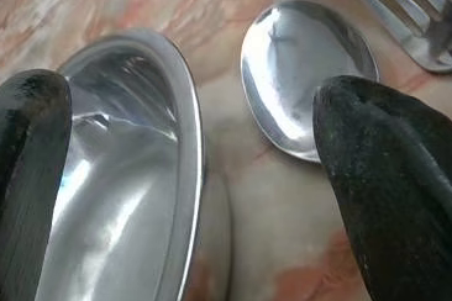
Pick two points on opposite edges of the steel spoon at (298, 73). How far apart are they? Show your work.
Actual span ≈ 4.2 cm
Opposite edges: (259, 128), (340, 17)
Span in pixels = sqrt((340 - 259)^2 + (128 - 17)^2) = 137 px
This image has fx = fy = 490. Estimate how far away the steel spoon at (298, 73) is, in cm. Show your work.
Depth = focal length * actual span / span in pixels = 490 * 4.2 / 137 = 15.0 cm
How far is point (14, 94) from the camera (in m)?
0.080
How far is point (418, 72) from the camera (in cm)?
13.0
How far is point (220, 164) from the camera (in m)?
0.175
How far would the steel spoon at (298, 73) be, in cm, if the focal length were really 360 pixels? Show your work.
Depth = focal length * actual span / span in pixels = 360 * 4.2 / 137 = 11.0 cm
